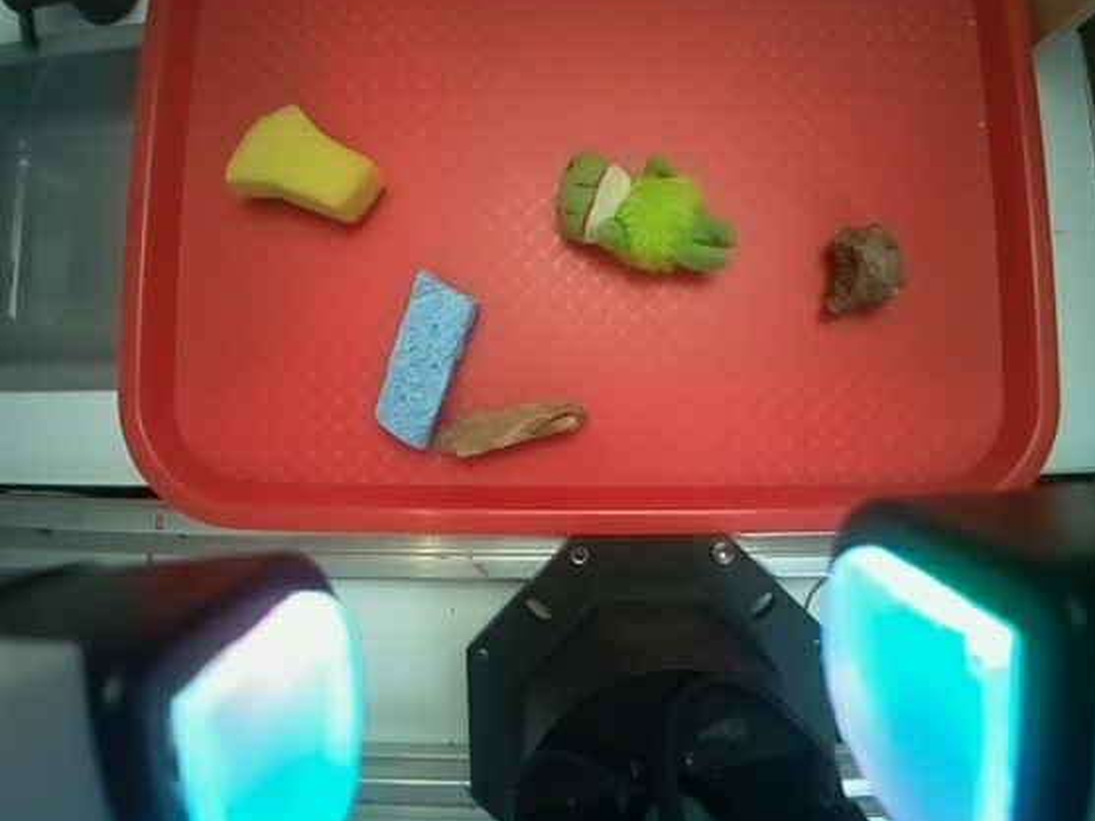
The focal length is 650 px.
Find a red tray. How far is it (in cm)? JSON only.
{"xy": [593, 497], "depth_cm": 27.4}
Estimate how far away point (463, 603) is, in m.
0.277
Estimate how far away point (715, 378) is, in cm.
28.4
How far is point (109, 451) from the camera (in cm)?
27.8
